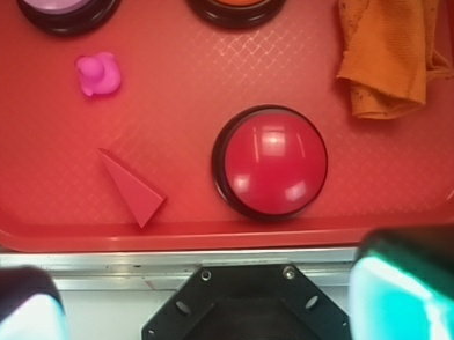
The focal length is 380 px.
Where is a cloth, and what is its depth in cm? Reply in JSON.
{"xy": [389, 38], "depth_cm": 27.4}
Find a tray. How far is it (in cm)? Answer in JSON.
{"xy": [13, 206], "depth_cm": 29.1}
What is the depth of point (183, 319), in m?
0.273
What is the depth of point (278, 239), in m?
0.283
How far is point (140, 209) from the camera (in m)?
0.275
